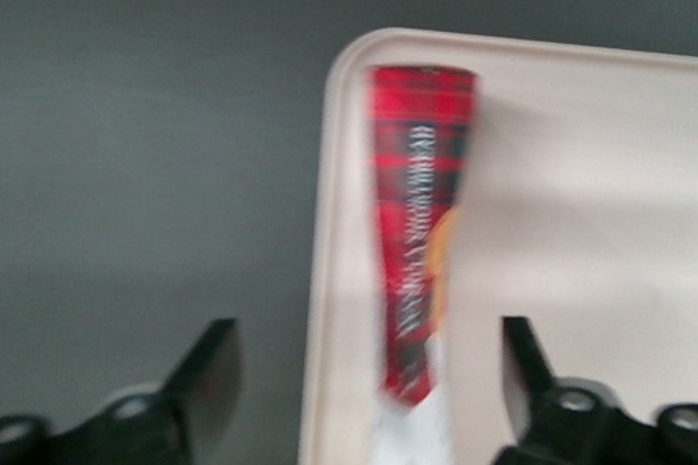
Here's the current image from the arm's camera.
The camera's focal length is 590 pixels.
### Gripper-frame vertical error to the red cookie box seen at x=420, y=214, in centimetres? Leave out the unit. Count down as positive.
-2.2

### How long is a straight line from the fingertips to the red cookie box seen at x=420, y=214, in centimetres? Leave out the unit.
5.0

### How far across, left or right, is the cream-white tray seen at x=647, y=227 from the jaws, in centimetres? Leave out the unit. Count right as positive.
+14.5

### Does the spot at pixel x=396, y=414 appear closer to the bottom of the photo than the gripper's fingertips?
yes

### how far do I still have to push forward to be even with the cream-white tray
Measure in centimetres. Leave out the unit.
15.8

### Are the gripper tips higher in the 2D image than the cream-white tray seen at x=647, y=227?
no

